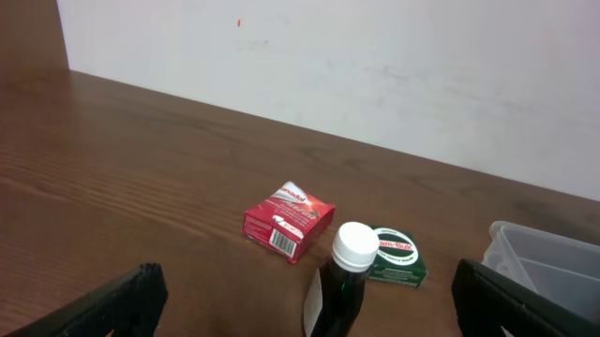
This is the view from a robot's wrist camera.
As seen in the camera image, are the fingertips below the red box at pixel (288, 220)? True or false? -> True
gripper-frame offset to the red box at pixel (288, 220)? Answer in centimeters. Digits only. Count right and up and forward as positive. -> -1.5, -11.6, +19.2
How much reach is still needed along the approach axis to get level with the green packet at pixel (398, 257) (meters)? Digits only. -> 0.178
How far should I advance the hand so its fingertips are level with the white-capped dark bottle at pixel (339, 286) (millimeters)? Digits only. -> 83
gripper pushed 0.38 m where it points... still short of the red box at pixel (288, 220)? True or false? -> False
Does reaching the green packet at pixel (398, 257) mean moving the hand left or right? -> right
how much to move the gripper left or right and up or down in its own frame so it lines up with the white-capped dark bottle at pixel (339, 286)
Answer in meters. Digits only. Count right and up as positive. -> +0.026, -0.095
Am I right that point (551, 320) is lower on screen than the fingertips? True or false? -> True
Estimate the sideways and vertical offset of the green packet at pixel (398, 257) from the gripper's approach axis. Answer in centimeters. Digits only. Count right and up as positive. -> +10.3, -15.5
